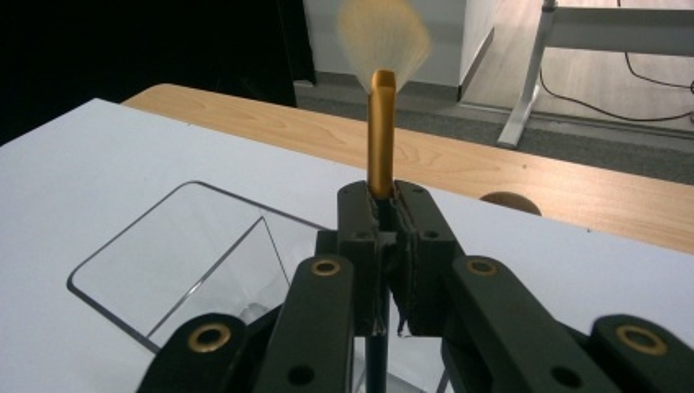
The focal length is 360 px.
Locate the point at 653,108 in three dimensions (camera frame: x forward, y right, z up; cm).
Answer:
(147.3, 128.2, 36.3)

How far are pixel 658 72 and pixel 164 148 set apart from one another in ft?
7.16

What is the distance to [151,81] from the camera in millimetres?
1084

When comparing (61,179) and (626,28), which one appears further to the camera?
(626,28)

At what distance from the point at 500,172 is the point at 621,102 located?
1.65 m

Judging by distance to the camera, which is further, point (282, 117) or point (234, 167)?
point (282, 117)

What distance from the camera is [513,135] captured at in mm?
1371

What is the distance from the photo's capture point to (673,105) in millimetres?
1479

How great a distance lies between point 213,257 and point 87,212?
211mm

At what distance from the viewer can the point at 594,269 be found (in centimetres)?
21.7

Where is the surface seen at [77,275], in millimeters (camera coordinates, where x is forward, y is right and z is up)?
(125, -95, -28)

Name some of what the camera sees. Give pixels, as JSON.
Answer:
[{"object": "makeup brush", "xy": [380, 123]}]

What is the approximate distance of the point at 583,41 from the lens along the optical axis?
52.14 inches

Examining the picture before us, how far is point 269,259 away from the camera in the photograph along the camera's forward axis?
0.513 ft

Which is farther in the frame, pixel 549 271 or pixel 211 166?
pixel 211 166

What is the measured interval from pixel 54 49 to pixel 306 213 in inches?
36.73

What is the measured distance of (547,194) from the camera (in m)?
0.29

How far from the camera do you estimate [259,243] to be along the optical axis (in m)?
0.15
